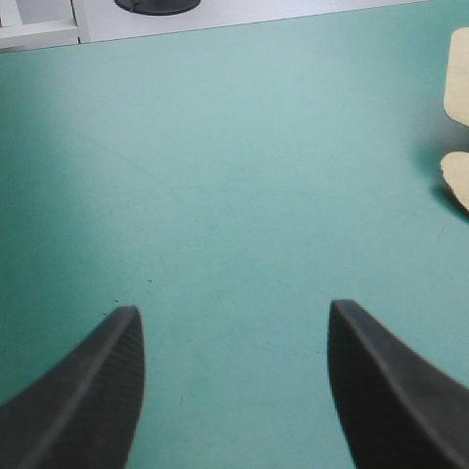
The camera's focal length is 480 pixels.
How far should I advance the hand so its fingertips are level with the bare teal-green table cover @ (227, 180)? Measure in centimetres. A rough figure will do.

34

Does the hand's line of travel pass the bare teal-green table cover at a distance of 4 centimetres or less? Yes or no?

No.

